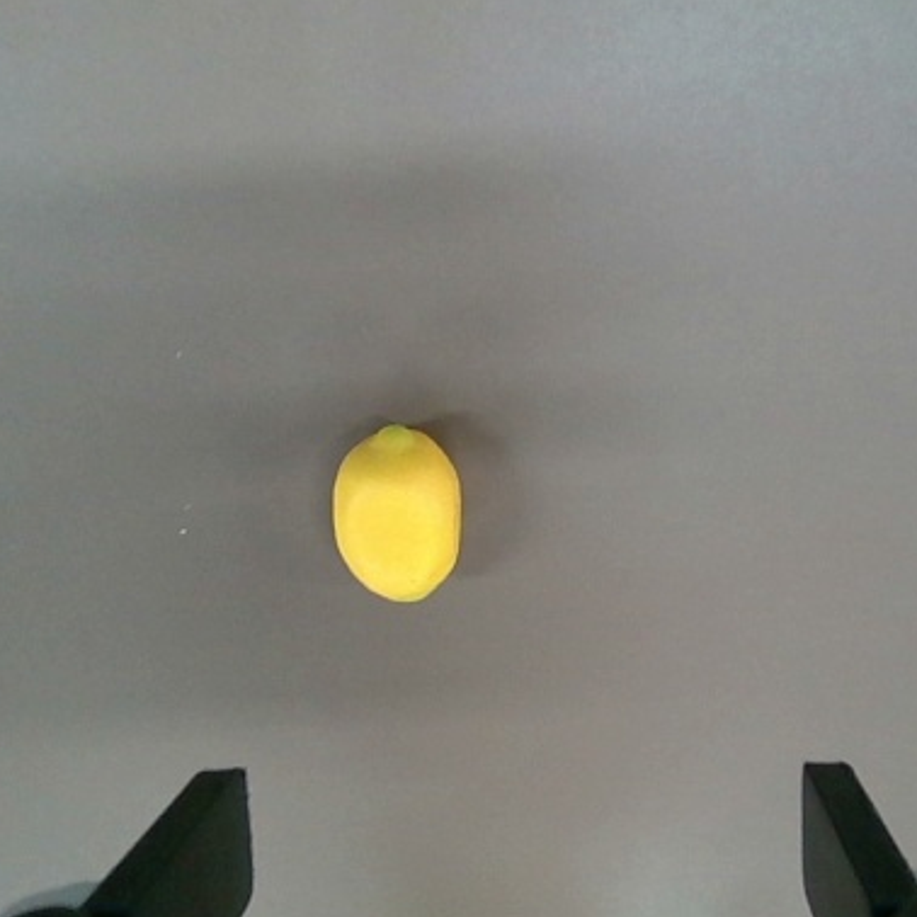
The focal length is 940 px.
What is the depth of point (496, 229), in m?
0.450
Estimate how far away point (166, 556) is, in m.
0.507
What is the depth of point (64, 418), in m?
0.480
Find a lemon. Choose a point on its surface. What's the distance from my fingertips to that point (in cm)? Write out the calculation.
Where the fingertips would meet: at (526, 782), depth ≈ 16.4 cm
Lemon: at (396, 513), depth ≈ 44.6 cm
Forward = object depth - fingertip depth = 44.6 - 16.4 = 28.2 cm
Right of the fingertips ≈ -8.0 cm
Down from the fingertips ≈ -2.5 cm
Total distance = sqrt(forward^2 + right^2 + down^2) = sqrt(28.2^2 + (-8.0)^2 + (-2.5)^2) = 29.4 cm
